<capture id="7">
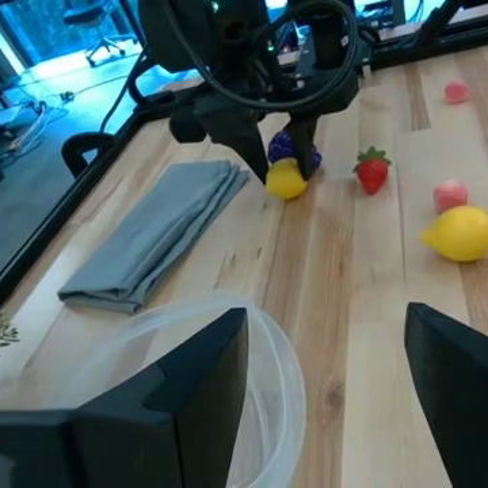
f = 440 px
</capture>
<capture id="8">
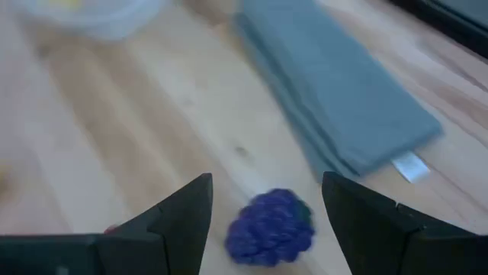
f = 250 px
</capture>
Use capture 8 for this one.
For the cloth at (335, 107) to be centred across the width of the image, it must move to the left.
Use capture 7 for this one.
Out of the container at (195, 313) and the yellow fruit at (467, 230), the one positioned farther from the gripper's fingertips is the container.
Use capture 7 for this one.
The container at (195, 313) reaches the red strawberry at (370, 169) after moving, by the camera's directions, 0.169 meters to the right, 0.140 meters up and 0.048 meters forward.
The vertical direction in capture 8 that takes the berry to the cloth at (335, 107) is up.
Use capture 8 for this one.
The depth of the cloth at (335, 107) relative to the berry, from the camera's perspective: farther.
